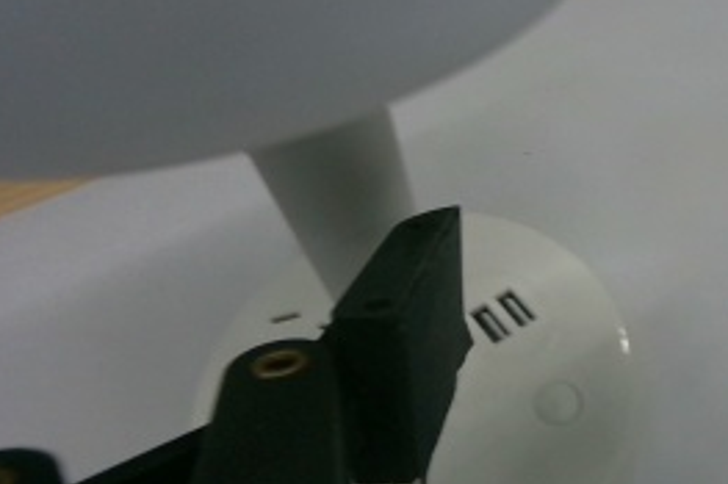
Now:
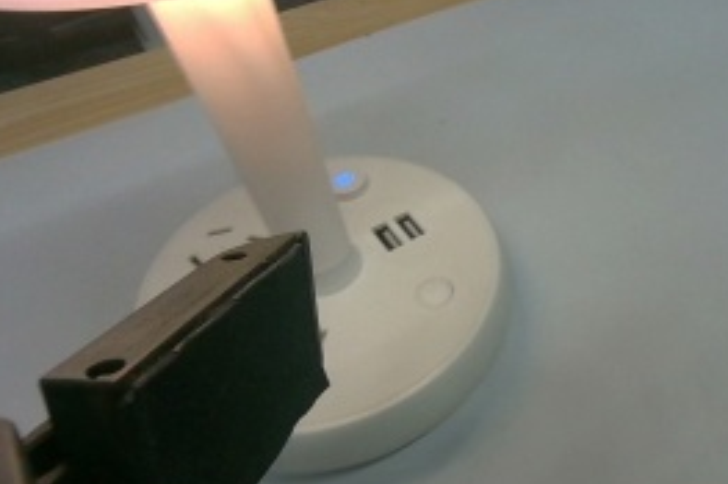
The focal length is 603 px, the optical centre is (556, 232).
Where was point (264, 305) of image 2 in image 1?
on the gripper
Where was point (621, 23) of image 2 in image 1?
[716, 27]
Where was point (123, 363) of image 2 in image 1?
on the gripper
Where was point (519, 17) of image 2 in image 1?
[598, 23]
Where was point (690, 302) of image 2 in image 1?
out of view
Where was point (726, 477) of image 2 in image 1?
out of view
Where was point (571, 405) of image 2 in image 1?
out of view
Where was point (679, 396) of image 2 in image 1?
out of view
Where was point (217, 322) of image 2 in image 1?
on the gripper
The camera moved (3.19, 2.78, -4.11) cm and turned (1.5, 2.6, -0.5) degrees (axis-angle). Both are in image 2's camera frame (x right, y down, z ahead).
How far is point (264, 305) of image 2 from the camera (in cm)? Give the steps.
In image 1: it moves with the camera, so can't triangulate
Depth ≈ 7.6 cm
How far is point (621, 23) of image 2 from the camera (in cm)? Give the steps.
In image 1: (716, 27)
Lens distortion: small
Without the rotation = (716, 27) rotated by (-1.5, -2.6, 0.5) degrees = (687, 48)
Disparity in x = 687 - 621 = 66 px
Pixels from centre = 687 - 556 = 131 px
Depth = (focal length * move right - pixels from centre * move ahead) / disparity = (603 * 3.19 - 131 * (-4.11)) / 66 = (1923.57 - (-538.41)) / 66 = 2461.98 / 66 = 37.3 cm
